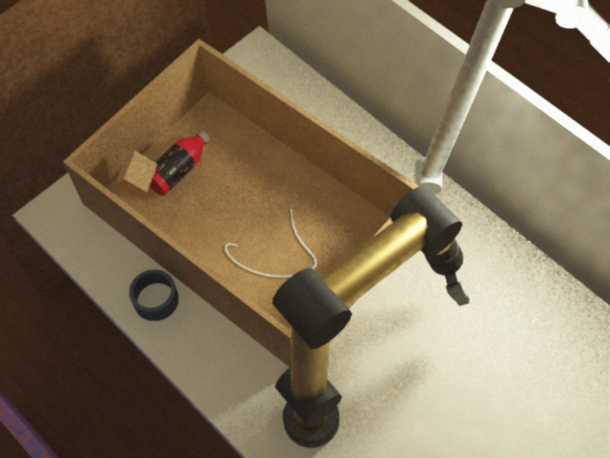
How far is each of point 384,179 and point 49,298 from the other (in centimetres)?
129.7

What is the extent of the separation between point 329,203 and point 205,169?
285 mm

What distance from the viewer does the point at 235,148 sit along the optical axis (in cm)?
218.6

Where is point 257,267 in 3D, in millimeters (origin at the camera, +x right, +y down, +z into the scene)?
(-97, 80, 2043)

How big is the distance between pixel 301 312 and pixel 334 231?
0.667m

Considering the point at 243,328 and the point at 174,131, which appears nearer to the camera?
the point at 243,328

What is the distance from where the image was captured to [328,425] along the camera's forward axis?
1.844m

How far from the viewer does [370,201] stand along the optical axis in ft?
6.889

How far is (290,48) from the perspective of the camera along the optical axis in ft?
7.849

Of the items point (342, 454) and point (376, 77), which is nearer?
point (342, 454)

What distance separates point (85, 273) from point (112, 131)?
0.983ft

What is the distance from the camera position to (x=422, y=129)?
2157 millimetres

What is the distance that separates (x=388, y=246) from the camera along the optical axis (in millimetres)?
1536

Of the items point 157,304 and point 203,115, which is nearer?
point 157,304

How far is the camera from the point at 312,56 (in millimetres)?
2333

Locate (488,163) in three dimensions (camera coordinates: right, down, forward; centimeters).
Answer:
(37.8, -13.4, 204.1)

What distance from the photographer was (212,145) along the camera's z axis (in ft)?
7.193
